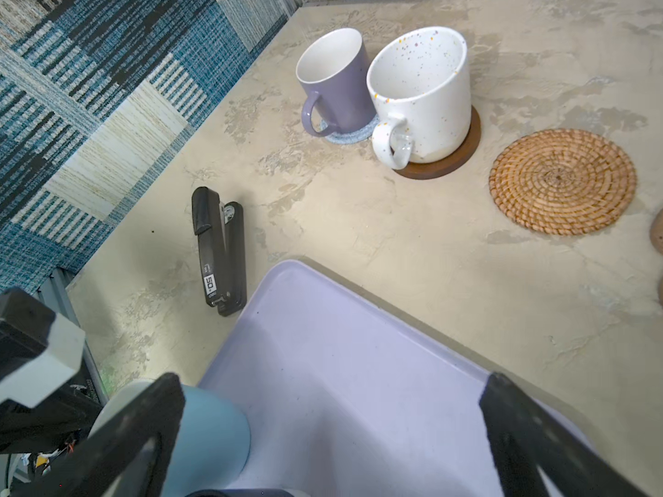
Input: Can you estimate how wide the black stapler actually is, in inches?
Output: about 2.3 inches
Input: How long is the black stapler in reality, in inches?
Output: about 5.9 inches
Input: Which one is deeper in the image, the grey-blue coaster near (x=350, y=136) or the wooden coaster near (x=439, y=169)?
Output: the grey-blue coaster
Input: How far into the scene is the black stapler, counting from the camera, in inches?
Output: about 14.5 inches
Input: distance from the black stapler near (x=219, y=252) to the grey-blue coaster near (x=350, y=136), in inches?
Output: about 8.6 inches
